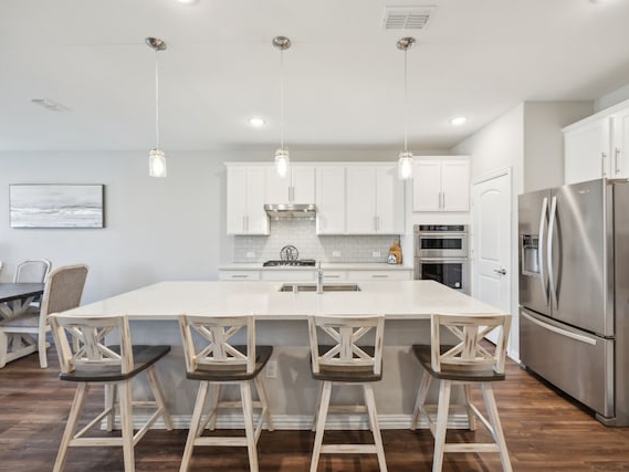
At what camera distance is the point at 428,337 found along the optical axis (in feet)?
7.49

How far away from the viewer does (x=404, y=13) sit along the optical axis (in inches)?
78.6

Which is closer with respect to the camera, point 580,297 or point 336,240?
point 580,297

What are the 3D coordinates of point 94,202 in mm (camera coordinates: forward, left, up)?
(5315, 3325, 502)

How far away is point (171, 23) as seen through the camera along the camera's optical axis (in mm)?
2143

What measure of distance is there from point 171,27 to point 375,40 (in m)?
1.30

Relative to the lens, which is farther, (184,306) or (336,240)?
(336,240)

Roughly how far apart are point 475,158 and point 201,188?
3.89 m

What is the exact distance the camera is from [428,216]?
176 inches

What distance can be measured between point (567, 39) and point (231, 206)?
392cm

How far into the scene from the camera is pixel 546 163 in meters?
3.30

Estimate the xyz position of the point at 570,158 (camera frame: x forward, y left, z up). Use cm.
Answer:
(320, -244, 73)

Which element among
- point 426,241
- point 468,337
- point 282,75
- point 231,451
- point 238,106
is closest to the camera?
point 468,337

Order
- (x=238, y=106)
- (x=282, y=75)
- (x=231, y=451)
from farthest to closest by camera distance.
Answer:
1. (x=238, y=106)
2. (x=282, y=75)
3. (x=231, y=451)

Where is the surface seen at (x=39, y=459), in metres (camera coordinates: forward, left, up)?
(2.09, 1.63, -1.32)

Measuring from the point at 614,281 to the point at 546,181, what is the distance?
1.35 meters

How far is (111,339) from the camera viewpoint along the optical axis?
2590mm

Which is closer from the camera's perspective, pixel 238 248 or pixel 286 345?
pixel 286 345

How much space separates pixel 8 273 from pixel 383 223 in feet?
18.8

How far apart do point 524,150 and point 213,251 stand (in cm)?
422

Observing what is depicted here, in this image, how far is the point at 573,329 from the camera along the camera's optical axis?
8.33ft

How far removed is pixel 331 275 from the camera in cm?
447

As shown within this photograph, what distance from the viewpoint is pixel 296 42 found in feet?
7.62
